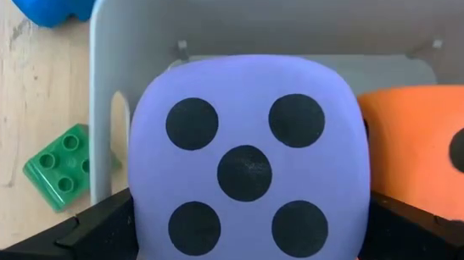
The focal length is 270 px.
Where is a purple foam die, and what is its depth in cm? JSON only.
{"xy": [247, 172], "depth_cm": 8.2}
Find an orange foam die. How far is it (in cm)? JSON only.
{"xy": [431, 162], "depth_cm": 9.3}
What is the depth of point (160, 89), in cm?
8.5
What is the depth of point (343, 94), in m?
0.082
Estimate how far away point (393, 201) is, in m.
0.084
